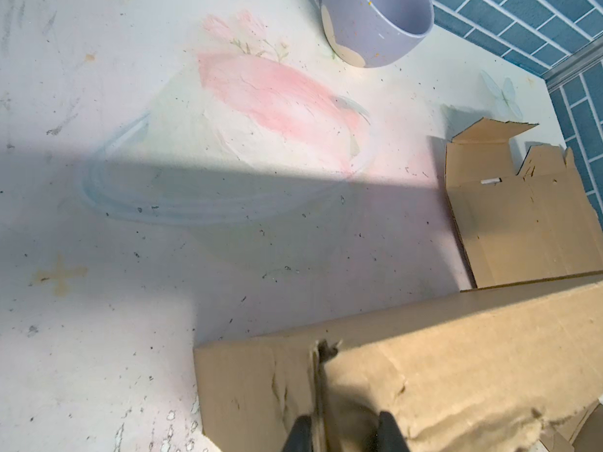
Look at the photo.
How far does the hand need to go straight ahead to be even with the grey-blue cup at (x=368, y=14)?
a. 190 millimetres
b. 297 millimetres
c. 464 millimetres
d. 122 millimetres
b

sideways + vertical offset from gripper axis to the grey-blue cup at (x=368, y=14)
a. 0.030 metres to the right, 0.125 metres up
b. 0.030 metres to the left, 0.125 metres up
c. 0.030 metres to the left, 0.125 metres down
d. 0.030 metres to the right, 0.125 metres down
a

